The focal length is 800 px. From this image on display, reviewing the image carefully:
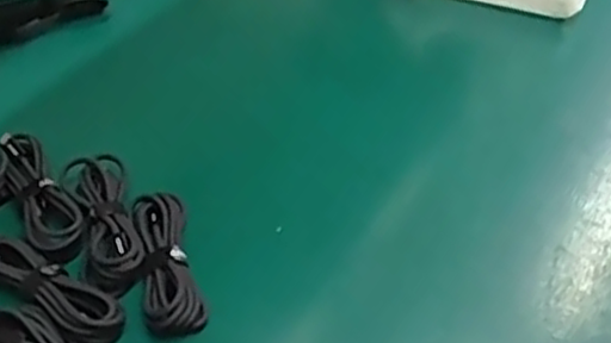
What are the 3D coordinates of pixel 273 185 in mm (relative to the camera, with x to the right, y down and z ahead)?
(-25, 11, 636)

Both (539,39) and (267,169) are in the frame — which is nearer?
(267,169)

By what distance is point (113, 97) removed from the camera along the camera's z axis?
2.181ft

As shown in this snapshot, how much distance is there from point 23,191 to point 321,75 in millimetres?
273

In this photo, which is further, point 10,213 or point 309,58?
point 309,58

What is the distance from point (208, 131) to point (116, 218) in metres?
0.17

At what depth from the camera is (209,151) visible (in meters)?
0.65

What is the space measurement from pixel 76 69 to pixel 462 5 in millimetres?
362

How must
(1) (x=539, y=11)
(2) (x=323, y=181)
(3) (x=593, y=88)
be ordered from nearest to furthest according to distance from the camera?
(2) (x=323, y=181) < (3) (x=593, y=88) < (1) (x=539, y=11)

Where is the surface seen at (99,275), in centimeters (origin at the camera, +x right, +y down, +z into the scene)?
(-12.5, 6.3, 48.4)

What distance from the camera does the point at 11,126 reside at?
65.5 centimetres

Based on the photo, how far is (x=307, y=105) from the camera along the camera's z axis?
654 mm

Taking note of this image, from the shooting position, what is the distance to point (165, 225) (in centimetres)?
51.2

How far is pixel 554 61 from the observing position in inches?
28.70

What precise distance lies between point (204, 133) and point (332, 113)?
0.11 meters

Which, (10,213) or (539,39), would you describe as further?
(539,39)

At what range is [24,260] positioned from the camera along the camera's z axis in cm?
48.3

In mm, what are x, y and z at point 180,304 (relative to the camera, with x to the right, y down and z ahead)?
(-73, 77, 466)

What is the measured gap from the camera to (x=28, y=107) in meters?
0.66

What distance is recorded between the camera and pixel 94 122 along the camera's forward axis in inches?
26.17

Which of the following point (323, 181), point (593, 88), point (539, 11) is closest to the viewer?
point (323, 181)

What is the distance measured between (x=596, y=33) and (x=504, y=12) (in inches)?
3.31

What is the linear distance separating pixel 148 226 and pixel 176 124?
166 mm
